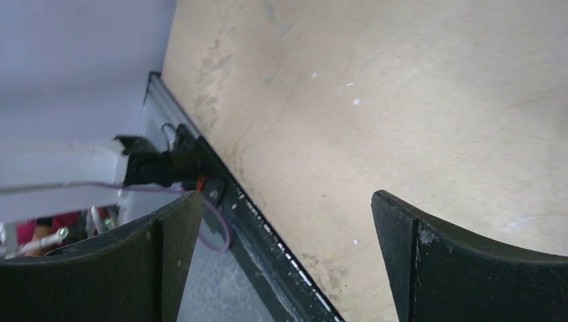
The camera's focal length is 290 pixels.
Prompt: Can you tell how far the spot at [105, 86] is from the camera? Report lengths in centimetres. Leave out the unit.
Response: 65.7

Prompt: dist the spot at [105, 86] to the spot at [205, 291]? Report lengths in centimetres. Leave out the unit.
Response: 51.1

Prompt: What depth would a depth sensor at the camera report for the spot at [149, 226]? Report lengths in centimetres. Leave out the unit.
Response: 9.5

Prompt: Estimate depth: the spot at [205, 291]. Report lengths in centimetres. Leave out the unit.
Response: 61.1

